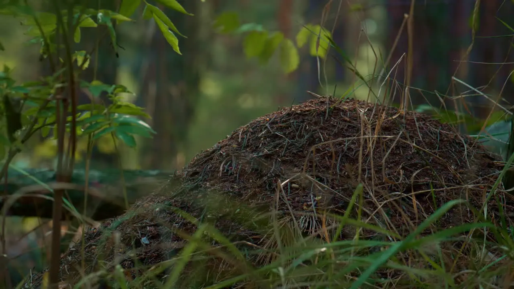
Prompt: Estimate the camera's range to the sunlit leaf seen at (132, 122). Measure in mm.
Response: Relative to the camera, the sunlit leaf seen at (132, 122) sits at a depth of 1125 mm.

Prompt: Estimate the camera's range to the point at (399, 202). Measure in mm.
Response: Relative to the camera, the point at (399, 202) sits at a depth of 1091 mm.

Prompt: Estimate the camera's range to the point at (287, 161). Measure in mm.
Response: Relative to the camera, the point at (287, 161) sits at a depth of 1161 mm.

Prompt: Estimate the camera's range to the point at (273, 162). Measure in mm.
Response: Relative to the camera, the point at (273, 162) sits at a depth of 1161 mm.

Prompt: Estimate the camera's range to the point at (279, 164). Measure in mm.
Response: Relative to the camera, the point at (279, 164) sits at a depth of 1155 mm.

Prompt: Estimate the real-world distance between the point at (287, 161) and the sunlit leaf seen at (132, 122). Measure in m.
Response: Measured in 3D, the distance from the point at (287, 161) to the sunlit leaf seen at (132, 122) is 0.284 m.

